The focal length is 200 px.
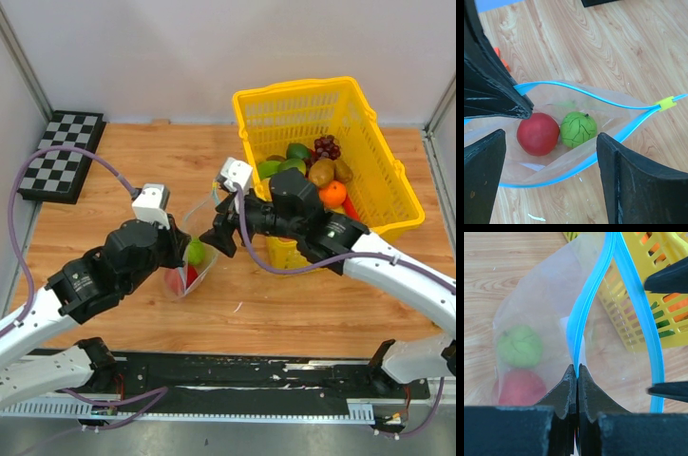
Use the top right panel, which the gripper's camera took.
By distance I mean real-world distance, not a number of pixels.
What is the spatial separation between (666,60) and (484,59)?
0.476 m

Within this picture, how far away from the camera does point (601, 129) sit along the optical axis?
0.429 meters

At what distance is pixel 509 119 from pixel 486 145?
335mm

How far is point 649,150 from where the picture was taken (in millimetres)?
419

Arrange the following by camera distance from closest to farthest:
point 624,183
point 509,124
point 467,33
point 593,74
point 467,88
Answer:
point 624,183 < point 467,33 < point 467,88 < point 509,124 < point 593,74

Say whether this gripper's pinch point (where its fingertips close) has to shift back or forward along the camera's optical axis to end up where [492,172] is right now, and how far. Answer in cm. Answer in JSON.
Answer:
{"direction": "back", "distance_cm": 3.0}

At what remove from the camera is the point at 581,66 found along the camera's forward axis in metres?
0.490

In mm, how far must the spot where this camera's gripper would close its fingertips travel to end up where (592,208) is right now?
280

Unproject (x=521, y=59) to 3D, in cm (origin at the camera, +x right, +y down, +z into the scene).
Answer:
(-13.8, -13.2, 49.2)

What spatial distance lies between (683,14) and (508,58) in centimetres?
48.6

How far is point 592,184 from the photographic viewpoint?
388mm

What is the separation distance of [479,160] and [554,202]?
31.0 centimetres

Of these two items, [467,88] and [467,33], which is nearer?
[467,33]

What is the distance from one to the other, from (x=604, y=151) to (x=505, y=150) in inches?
2.89

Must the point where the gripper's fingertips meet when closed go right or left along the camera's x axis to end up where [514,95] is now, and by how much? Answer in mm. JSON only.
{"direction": "left", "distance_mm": 33}

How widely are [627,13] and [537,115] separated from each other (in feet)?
1.323

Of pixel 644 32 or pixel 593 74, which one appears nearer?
pixel 593 74

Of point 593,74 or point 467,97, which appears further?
point 593,74

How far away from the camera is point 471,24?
4.87 inches

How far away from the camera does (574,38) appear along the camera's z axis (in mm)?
523

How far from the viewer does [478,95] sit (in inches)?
5.89

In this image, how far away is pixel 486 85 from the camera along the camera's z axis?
0.145 m

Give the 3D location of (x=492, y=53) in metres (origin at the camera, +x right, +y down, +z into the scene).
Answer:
(-0.064, -0.045, 0.149)

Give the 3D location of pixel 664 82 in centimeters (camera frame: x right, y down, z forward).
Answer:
(20.5, -6.8, 48.2)

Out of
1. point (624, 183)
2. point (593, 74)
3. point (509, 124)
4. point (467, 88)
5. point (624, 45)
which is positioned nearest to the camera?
point (624, 183)

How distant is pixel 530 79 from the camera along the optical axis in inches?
18.56

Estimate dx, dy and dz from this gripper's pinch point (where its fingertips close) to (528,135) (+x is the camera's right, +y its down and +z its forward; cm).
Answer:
(-6.4, 2.5, 19.5)
